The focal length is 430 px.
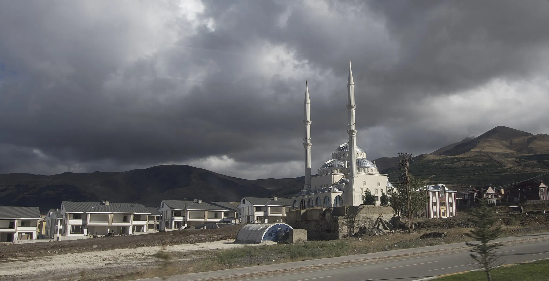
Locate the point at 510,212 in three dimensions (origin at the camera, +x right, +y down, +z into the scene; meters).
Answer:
(36.35, 11.13, 66.94)

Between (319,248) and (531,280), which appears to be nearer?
(531,280)

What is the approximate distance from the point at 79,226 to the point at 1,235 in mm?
12845

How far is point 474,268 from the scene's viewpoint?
57.0 ft

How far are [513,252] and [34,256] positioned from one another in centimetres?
3922

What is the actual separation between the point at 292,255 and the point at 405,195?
3671 cm

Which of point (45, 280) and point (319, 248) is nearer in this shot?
point (45, 280)

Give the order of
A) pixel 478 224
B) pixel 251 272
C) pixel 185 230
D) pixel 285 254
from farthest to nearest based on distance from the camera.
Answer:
pixel 185 230 > pixel 285 254 > pixel 251 272 > pixel 478 224

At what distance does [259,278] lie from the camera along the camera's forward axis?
18.7 meters

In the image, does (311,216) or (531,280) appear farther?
(311,216)

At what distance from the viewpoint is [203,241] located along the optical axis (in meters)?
50.4

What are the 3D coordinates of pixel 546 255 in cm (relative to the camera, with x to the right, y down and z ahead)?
(1294, 550, 2070)

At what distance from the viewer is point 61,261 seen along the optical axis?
33.9 meters

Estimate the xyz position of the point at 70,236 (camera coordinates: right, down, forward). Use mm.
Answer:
(-33814, 15963, 72000)

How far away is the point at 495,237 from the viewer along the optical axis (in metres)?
11.8

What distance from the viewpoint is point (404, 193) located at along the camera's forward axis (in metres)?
61.8

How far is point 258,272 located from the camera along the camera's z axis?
1988cm

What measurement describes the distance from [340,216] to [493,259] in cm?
3430

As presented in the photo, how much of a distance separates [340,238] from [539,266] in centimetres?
2987

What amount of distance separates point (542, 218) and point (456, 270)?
3864 centimetres

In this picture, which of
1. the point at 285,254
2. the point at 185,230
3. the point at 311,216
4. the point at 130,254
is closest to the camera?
the point at 285,254

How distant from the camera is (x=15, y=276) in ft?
80.5

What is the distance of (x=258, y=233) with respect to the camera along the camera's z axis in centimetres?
4350
